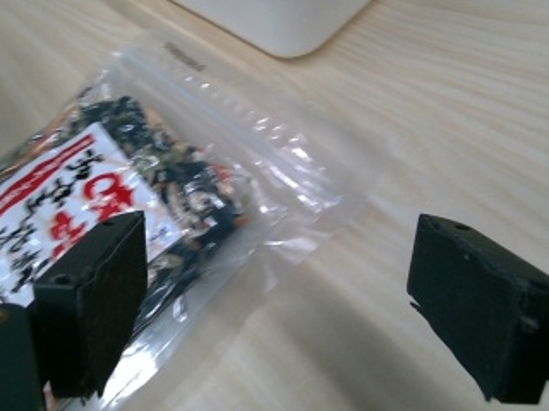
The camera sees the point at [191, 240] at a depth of 157 mm.
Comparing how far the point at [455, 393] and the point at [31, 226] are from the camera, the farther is the point at [31, 226].
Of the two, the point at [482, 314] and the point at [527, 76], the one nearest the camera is the point at [482, 314].
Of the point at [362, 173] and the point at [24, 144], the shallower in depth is the point at [362, 173].
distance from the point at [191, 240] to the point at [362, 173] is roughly 82 mm
